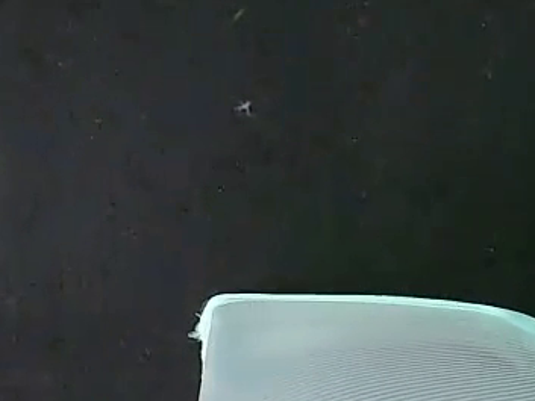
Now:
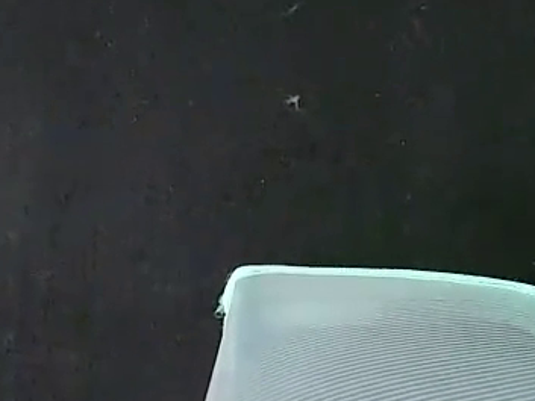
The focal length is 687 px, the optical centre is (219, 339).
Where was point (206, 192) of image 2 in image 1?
[165, 205]
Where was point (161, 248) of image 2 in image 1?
[125, 263]
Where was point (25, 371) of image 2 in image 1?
[0, 393]
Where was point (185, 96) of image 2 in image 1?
[138, 111]
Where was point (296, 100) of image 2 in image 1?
[247, 106]
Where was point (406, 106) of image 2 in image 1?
[357, 105]
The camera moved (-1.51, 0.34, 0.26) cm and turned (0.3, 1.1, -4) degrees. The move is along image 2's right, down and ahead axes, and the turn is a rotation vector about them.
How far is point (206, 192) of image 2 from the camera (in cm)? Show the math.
Same point in image 1: (165, 205)
Lens distortion: small
Corrected for the turn = (165, 205) rotated by (-0.3, -1.1, 4) degrees = (161, 205)
Parallax in x = 161 - 206 = -45 px
Pixels from centre = 161 - 219 = -58 px
Depth = (focal length * move right - pixels from centre * move ahead) / parallax = (687 * (-1.51) - (-58) * 0.26) / (-45) = (-1037.37 - (-15.08)) / (-45) = -1022.29 / (-45) = 22.7 cm
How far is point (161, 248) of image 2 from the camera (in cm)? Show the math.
Same point in image 1: (125, 263)
Lens distortion: small
Corrected for the turn = (125, 263) rotated by (-0.3, -1.1, 4) degrees = (117, 260)
Parallax in x = 117 - 161 = -44 px
Pixels from centre = 117 - 219 = -102 px
Depth = (focal length * move right - pixels from centre * move ahead) / parallax = (687 * (-1.51) - (-102) * 0.26) / (-44) = (-1037.37 - (-26.52)) / (-44) = -1010.85 / (-44) = 23.0 cm
